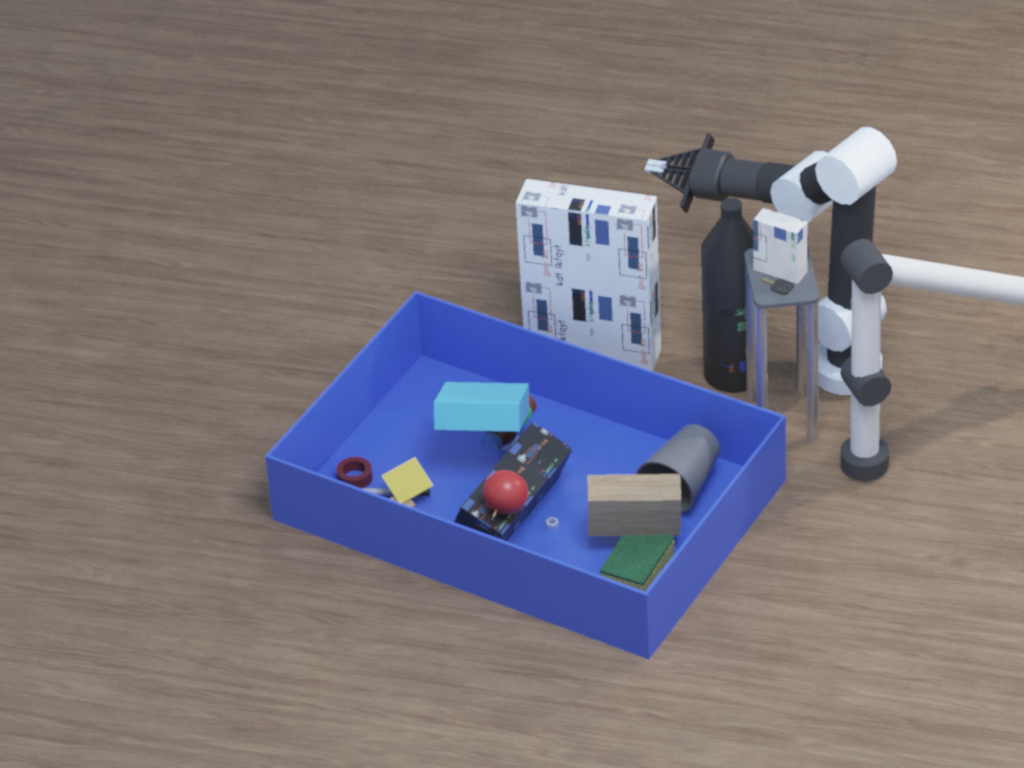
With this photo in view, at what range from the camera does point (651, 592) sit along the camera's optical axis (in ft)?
16.91

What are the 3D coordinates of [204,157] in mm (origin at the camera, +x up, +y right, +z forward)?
(354, -481, 6106)

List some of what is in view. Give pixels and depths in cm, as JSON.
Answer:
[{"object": "box", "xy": [535, 469], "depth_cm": 540.5}]

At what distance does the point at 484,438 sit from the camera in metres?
5.47

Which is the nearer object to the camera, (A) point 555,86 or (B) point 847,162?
(B) point 847,162

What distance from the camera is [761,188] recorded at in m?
5.58

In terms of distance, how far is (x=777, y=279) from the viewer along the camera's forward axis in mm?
5386

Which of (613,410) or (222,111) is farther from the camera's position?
(222,111)

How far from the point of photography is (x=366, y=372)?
18.288 ft

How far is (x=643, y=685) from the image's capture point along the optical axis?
5.19 meters

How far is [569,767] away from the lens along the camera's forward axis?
5.08 m

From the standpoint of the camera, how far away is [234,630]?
5303 millimetres

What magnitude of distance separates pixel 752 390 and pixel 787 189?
0.961ft

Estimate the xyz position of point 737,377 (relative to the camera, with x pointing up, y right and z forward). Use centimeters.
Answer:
(0.9, 32.4, 560.3)

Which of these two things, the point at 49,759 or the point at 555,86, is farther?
the point at 555,86

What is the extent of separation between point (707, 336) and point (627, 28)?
89.3cm

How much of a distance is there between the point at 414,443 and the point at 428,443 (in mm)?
20

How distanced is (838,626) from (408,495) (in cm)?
63.7
